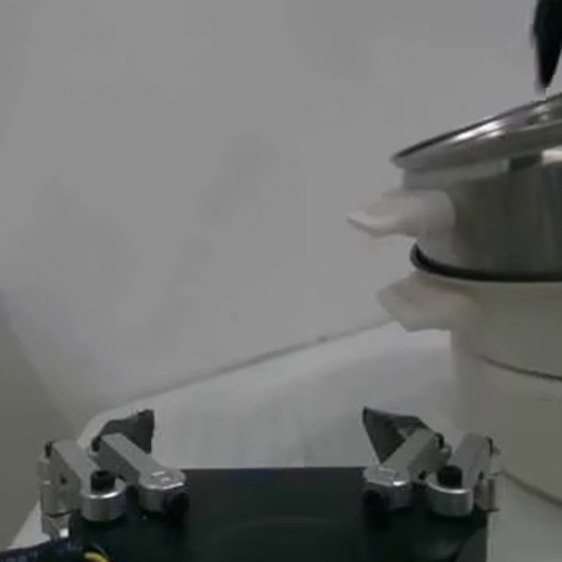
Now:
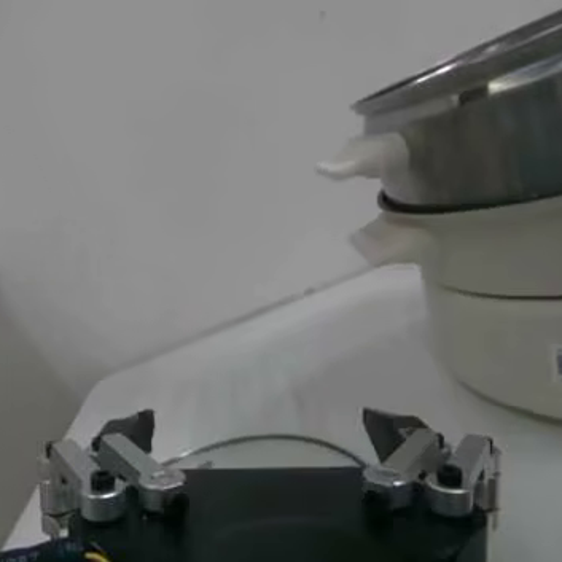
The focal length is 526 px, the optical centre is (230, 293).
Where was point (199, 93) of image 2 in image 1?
[227, 130]
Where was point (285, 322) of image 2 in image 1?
[296, 370]
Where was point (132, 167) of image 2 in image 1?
[153, 199]
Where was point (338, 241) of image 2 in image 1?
[356, 290]
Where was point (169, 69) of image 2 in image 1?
[199, 104]
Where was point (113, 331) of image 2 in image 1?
[117, 364]
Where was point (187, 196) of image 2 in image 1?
[205, 232]
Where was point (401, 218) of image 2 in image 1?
[439, 281]
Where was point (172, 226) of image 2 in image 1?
[188, 261]
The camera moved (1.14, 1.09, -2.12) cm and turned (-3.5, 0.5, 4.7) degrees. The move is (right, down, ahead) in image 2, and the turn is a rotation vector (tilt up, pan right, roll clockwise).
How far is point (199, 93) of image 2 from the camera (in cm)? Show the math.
Match in image 1: (227, 130)
Lens distortion: small
Corrected for the turn = (227, 130) rotated by (3.5, -0.5, -4.7) degrees = (207, 95)
Parallax in x = 207 - 199 = 8 px, too small to triangulate
Depth by eye: about 65.7 cm
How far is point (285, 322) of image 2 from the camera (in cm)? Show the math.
Match in image 1: (296, 370)
Lens distortion: small
Corrected for the turn = (296, 370) rotated by (3.5, -0.5, -4.7) degrees = (296, 332)
Parallax in x = 296 - 285 = 11 px
Pixels from centre = 296 - 230 = 66 px
Depth = (focal length * move right - pixels from centre * move ahead) / parallax = (526 * 1.14 - 66 * (-2.12)) / 11 = (599.64 - (-139.92)) / 11 = 739.56 / 11 = 67.2 cm
